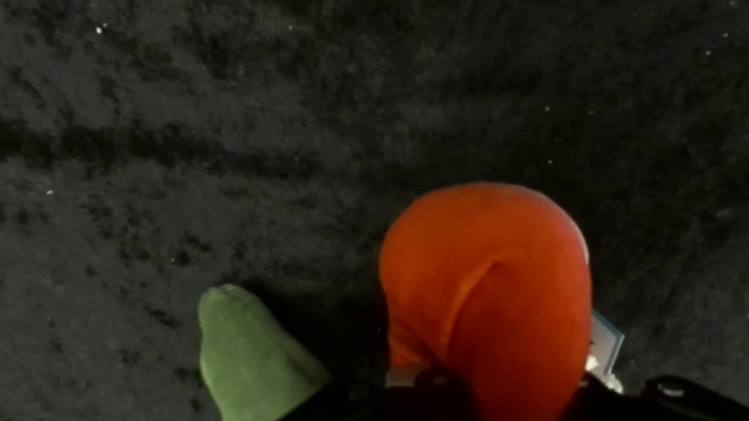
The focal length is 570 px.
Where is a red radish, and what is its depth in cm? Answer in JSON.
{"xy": [489, 259], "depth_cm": 12.6}
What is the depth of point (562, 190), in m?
0.202
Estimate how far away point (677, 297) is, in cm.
21.7
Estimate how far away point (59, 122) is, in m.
0.194
